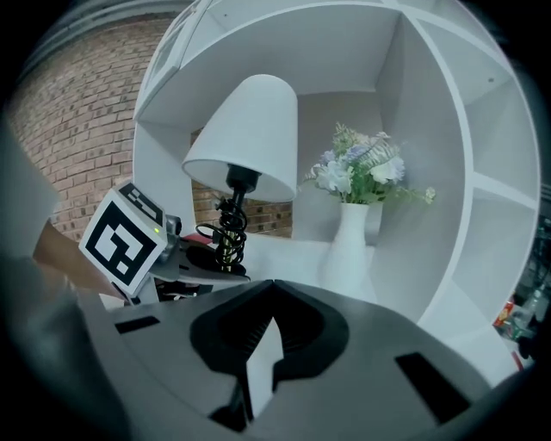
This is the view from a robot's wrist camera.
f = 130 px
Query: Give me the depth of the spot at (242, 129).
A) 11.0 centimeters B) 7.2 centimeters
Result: A
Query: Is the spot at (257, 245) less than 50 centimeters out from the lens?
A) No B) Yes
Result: B
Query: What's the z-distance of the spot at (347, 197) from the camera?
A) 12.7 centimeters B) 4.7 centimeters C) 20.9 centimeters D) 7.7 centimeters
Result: C
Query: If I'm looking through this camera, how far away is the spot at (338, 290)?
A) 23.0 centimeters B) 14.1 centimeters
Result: A
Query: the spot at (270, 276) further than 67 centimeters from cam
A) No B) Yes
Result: A
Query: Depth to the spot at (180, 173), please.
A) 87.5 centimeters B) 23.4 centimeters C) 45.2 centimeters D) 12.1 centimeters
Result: C
